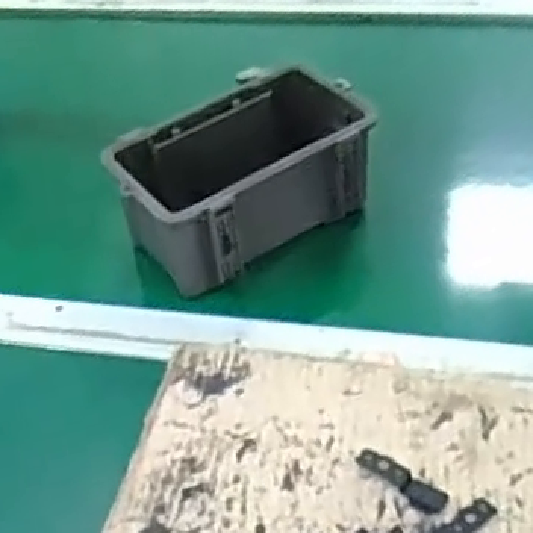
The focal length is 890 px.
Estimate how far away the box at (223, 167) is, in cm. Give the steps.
Opposite edges: (127, 226), (377, 116)
Actual span ≈ 19.3 cm
Span in pixels = √((377 − 127)² + (226 − 116)²) = 273 px
Distance = focal length × actual span ÷ span in pixels = 890 × 19.3 ÷ 273 = 62.9 cm
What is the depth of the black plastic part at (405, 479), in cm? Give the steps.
Opposite edges: (358, 454), (444, 509)
Actual span ≈ 5.4 cm
Span in pixels = √((444 − 358)² + (509 − 454)²) = 102 px
Distance = focal length × actual span ÷ span in pixels = 890 × 5.4 ÷ 102 = 47.1 cm
